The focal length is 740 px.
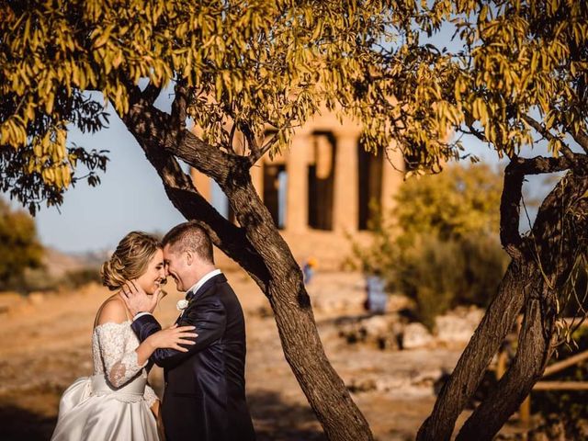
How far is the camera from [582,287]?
1286 centimetres

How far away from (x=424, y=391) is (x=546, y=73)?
8615 millimetres

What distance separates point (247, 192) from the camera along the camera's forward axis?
536 cm

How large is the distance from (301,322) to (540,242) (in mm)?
1818

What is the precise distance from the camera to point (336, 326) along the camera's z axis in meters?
19.0

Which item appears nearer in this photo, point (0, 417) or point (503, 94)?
point (503, 94)

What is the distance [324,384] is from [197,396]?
133 cm

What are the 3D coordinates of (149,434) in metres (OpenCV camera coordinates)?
(-0.92, 1.36, 4.72)

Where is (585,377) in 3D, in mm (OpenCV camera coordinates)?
(3978, 2136, 10117)

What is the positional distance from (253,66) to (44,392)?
1009 cm

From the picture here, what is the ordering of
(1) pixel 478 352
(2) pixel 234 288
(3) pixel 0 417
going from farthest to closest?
(2) pixel 234 288, (3) pixel 0 417, (1) pixel 478 352

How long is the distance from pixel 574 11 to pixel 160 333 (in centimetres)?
324

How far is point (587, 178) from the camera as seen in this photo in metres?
4.86

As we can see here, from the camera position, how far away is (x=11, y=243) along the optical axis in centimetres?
4278

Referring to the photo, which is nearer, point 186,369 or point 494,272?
point 186,369

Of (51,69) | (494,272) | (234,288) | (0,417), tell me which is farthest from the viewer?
(234,288)

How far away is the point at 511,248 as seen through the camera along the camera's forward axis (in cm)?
538

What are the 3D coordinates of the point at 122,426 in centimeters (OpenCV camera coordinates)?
(-106, 128, 459)

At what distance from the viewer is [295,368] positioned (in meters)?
5.53

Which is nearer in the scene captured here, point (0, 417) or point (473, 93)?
point (473, 93)

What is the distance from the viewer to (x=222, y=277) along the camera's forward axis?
182 inches

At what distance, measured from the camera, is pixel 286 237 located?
3850 cm

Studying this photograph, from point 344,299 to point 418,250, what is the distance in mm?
5141
